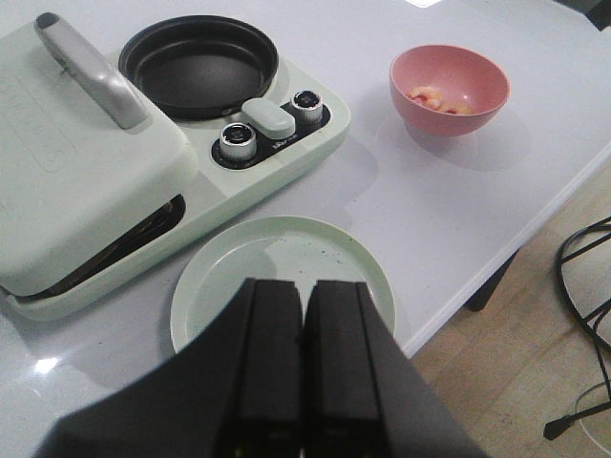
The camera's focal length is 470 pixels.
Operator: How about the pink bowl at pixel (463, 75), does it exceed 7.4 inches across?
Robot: Nope
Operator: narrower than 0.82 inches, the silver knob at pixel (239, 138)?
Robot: Nope
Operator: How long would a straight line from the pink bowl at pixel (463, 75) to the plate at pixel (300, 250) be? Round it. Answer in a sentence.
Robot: As the crow flies, the pink bowl at pixel (463, 75) to the plate at pixel (300, 250) is 12 inches.
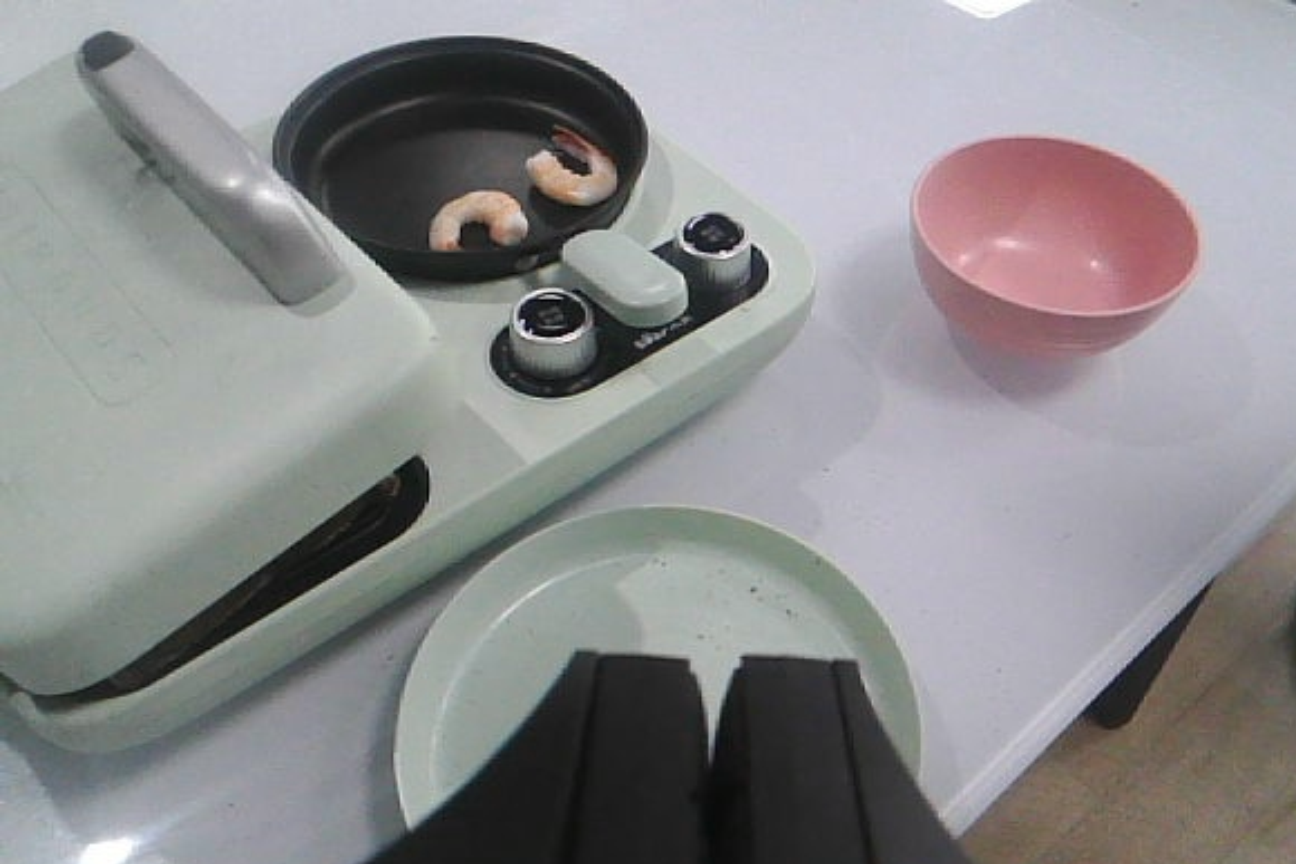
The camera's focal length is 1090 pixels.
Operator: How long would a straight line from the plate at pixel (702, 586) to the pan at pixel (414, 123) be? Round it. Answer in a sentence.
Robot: As the crow flies, the plate at pixel (702, 586) to the pan at pixel (414, 123) is 11 inches.
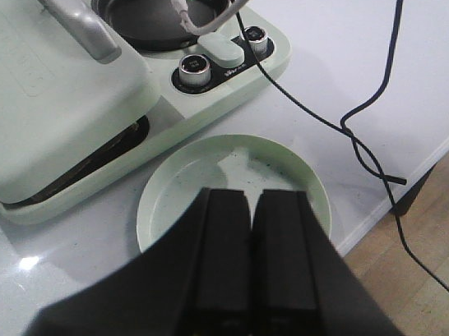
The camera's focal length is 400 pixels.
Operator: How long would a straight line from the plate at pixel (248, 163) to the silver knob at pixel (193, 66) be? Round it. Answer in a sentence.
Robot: As the crow flies, the plate at pixel (248, 163) to the silver knob at pixel (193, 66) is 5 inches.
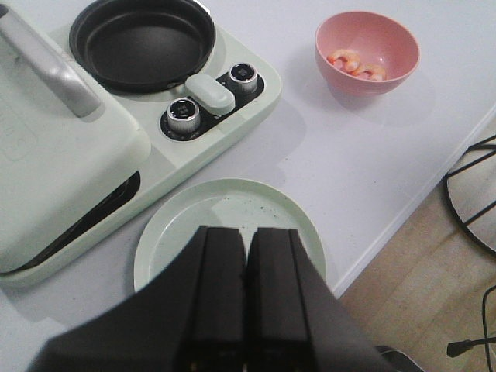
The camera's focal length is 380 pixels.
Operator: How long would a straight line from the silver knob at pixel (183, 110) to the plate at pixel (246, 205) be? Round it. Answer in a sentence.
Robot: As the crow flies, the silver knob at pixel (183, 110) to the plate at pixel (246, 205) is 5 inches.
